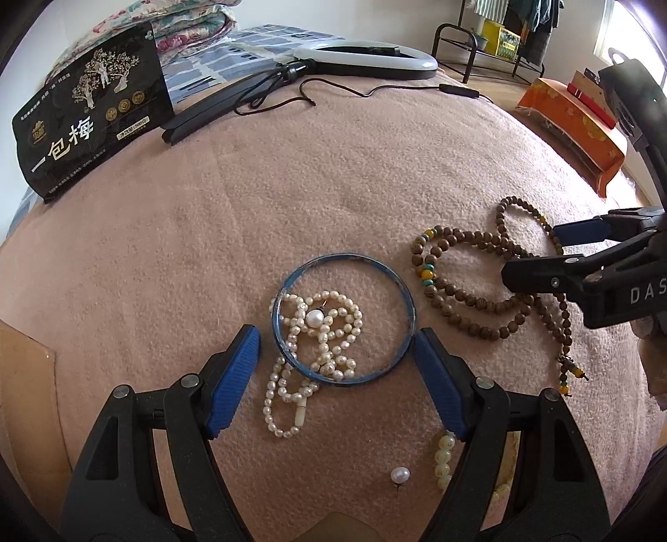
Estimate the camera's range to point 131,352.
4.2 in
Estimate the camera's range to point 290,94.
10.0 in
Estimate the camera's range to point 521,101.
38.6 in
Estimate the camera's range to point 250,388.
4.1 in
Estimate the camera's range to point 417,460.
3.4 in
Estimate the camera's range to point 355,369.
4.4 in
